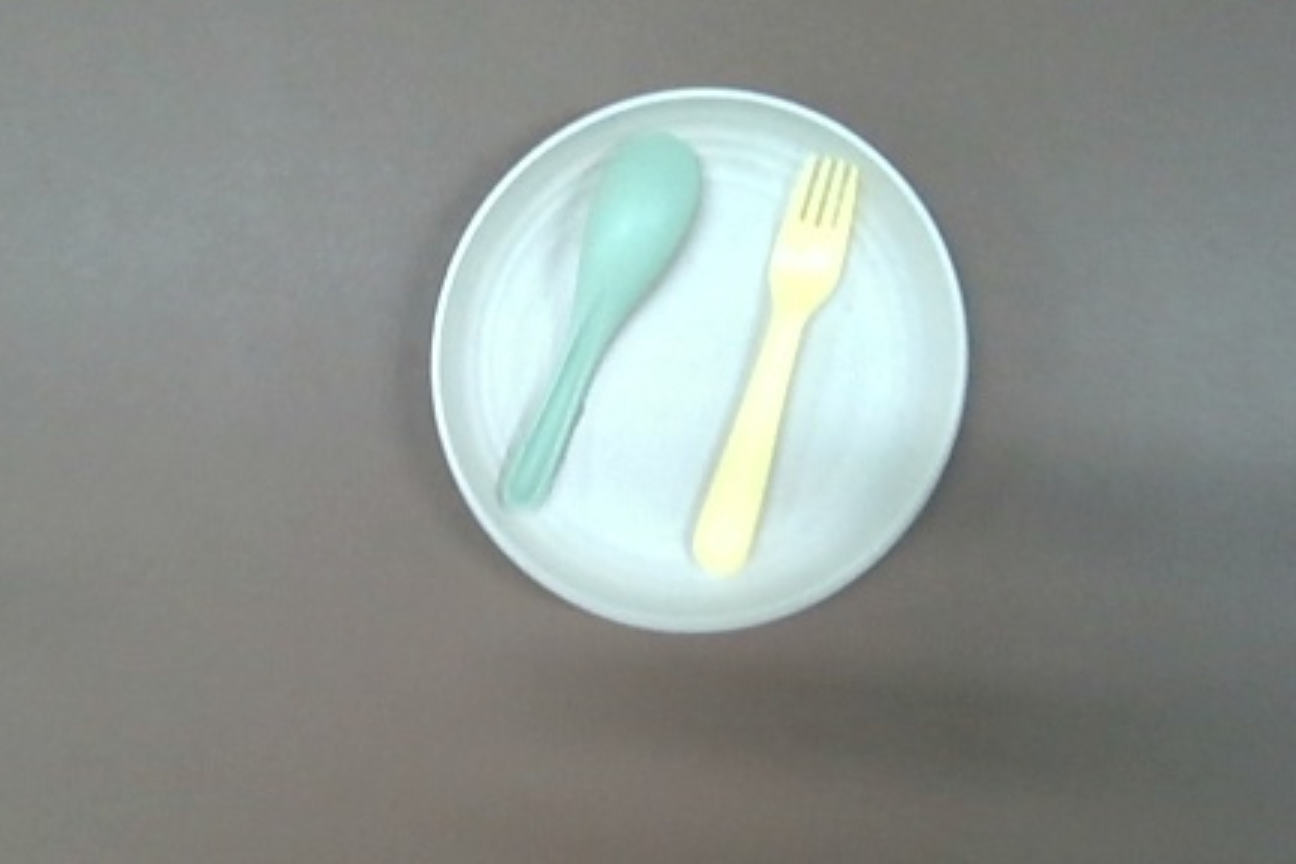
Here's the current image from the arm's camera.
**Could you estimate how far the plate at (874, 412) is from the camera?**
Approximately 45.7 centimeters.

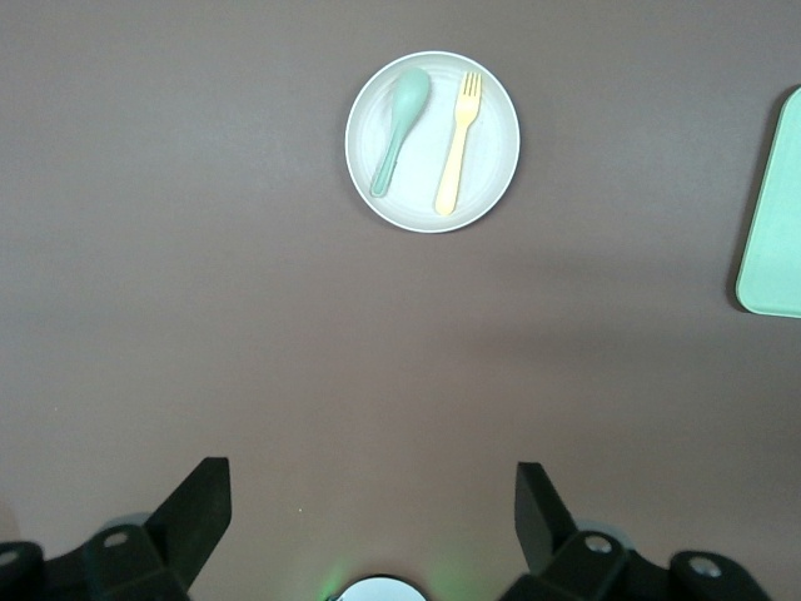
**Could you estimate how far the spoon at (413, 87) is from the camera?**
Approximately 55.0 centimeters.

